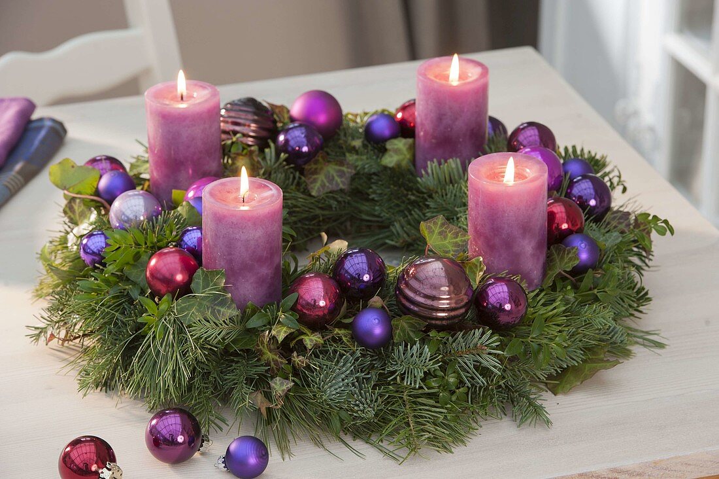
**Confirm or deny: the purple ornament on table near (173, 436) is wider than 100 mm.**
no

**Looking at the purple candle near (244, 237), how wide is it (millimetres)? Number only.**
60

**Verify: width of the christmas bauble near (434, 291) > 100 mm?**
no

